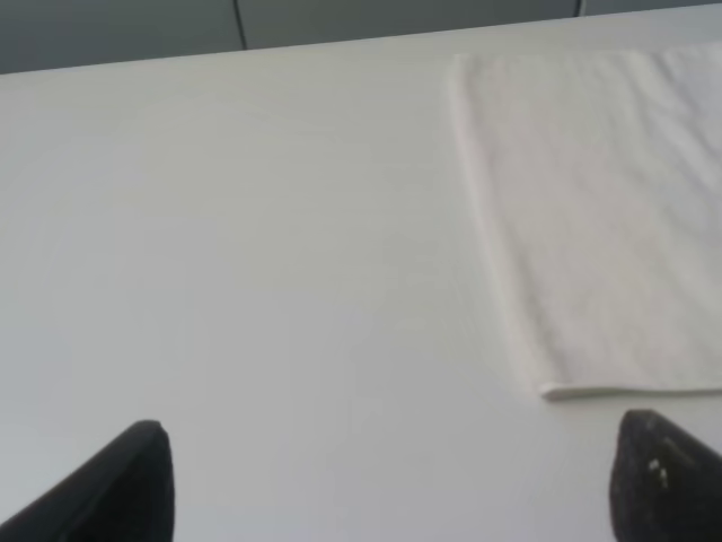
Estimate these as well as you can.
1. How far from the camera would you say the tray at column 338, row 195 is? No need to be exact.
not in view
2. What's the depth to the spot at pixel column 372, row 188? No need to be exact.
42 centimeters
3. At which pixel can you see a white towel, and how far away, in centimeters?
column 610, row 204, 39 centimeters
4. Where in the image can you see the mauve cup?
not found
